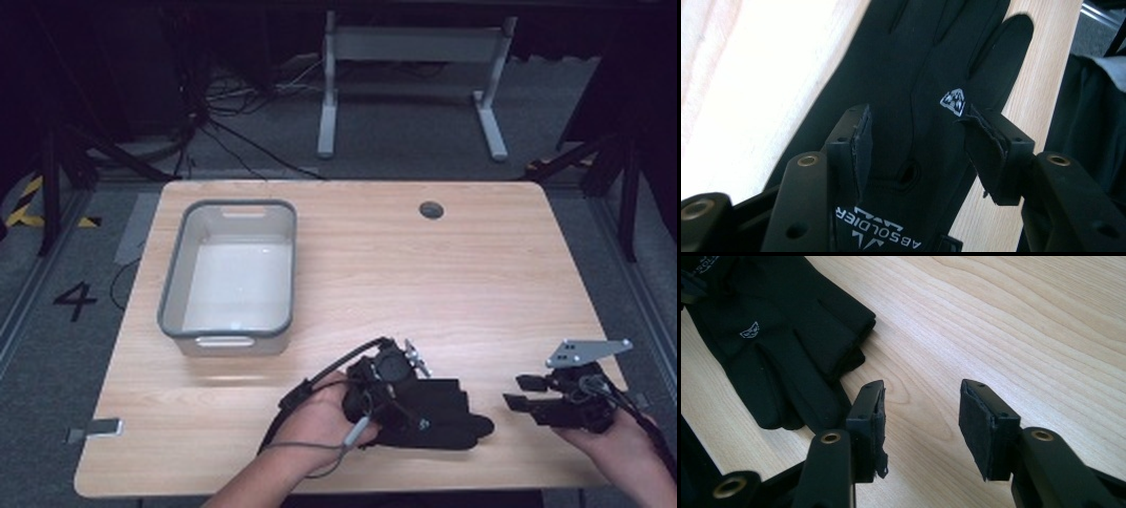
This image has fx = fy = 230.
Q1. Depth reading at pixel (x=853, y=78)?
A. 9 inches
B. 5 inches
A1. B

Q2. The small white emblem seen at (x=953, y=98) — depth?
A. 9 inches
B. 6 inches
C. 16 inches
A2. B

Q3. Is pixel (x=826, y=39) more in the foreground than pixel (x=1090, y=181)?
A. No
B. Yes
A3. A

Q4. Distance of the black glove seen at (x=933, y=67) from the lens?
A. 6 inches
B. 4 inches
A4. A

